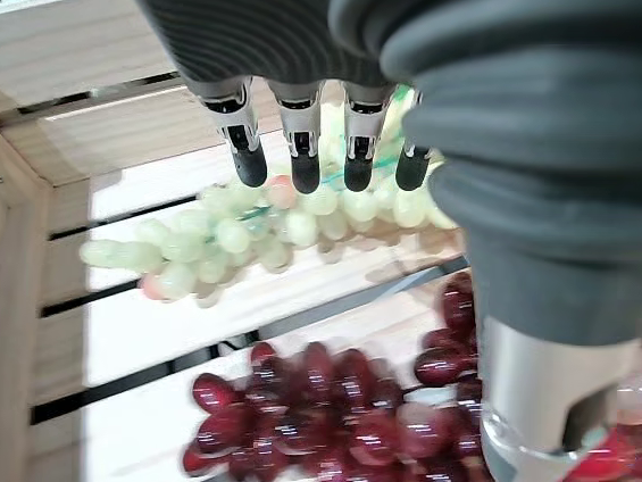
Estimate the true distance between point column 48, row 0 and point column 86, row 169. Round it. 14 centimetres.
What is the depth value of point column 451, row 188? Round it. 6 centimetres.
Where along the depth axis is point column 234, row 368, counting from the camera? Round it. 23 centimetres.
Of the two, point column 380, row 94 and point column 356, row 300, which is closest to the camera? Point column 380, row 94.
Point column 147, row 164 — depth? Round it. 37 centimetres.
